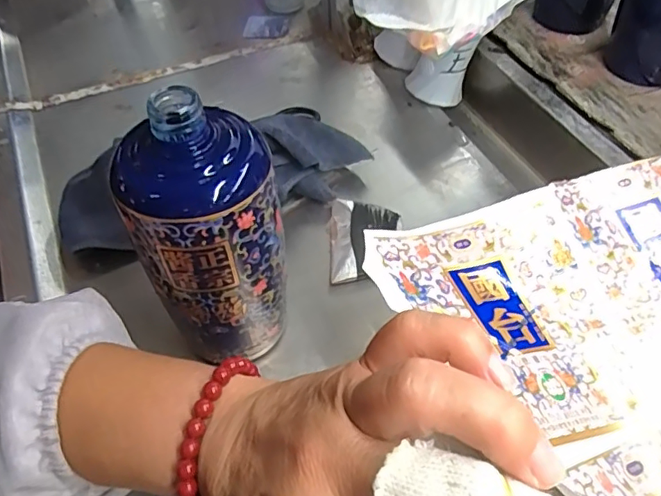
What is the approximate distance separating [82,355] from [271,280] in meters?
0.11

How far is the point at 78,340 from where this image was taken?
266mm

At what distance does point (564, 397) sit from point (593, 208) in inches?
5.76

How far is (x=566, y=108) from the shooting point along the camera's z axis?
0.49m

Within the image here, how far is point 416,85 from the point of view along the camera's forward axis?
0.55 metres

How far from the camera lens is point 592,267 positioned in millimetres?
354

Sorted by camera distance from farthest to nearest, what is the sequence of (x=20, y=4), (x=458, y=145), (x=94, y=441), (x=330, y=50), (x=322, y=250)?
(x=20, y=4), (x=330, y=50), (x=458, y=145), (x=322, y=250), (x=94, y=441)

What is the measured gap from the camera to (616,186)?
0.39 metres

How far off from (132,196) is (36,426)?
0.375 ft

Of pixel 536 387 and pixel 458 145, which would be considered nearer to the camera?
pixel 536 387

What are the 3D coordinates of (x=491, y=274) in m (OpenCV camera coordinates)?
(0.102, 0.017, 0.345)

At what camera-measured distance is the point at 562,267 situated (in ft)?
1.15

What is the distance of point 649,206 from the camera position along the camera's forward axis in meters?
0.39

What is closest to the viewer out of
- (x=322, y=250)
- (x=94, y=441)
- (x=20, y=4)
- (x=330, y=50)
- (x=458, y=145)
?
(x=94, y=441)

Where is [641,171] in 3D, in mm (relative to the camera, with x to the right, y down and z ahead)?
(228, -56, 399)

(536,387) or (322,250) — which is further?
(322,250)

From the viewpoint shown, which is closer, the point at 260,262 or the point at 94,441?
the point at 94,441

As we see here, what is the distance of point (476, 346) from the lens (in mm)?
165

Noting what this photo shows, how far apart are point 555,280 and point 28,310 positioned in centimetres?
30.0

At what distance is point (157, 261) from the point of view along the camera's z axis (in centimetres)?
28.4

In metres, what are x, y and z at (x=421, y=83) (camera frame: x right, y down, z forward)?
(0.091, -0.165, 0.545)

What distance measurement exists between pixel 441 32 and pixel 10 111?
1.500ft

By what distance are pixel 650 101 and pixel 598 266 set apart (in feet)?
0.76
